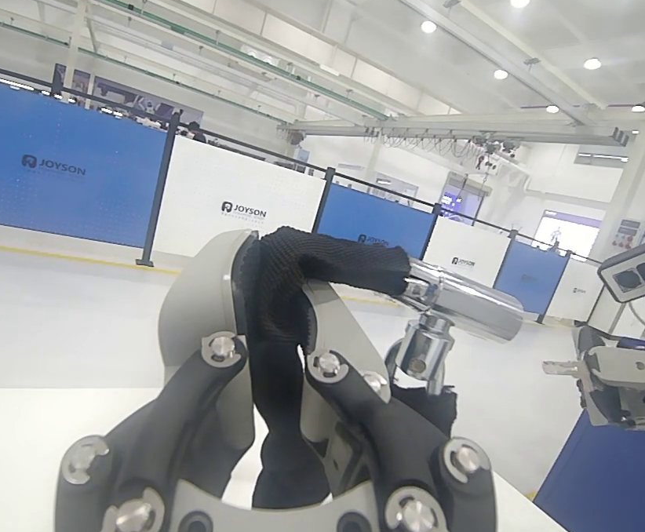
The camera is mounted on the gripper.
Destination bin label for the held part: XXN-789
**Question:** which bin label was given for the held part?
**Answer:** The bin label is XXN-789.

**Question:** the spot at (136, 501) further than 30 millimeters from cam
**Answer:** yep

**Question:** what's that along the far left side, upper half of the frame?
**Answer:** It's a blue barrier panel with a JOYSON logo on it.

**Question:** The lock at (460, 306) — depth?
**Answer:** 138 millimeters

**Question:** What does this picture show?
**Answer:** It shows a robot gripper holding a black fabric-sleeved item with a silver cylindrical end inside a large bright hall.

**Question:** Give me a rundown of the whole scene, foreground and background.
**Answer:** A gripper in the foreground is holding a black fabric-covered strap or chain with a shiny metal cylinder on its end, and part of another robot arm is visible at the right edge. Behind it is a bright indoor hall with a pale floor and a row of blue and white barrier panels. The ceiling has white beams and round lights.

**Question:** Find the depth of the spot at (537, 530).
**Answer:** 520 millimeters

